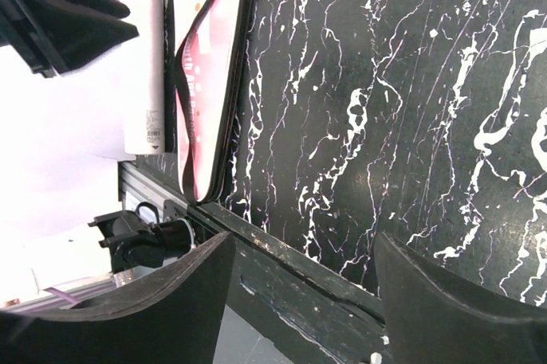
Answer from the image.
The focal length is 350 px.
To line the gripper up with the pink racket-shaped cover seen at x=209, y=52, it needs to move 5.4 inches left.
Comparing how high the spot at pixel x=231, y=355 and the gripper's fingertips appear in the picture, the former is lower.
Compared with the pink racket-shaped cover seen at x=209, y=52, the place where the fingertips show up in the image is lower.
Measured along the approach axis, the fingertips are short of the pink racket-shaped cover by 15.1 inches.
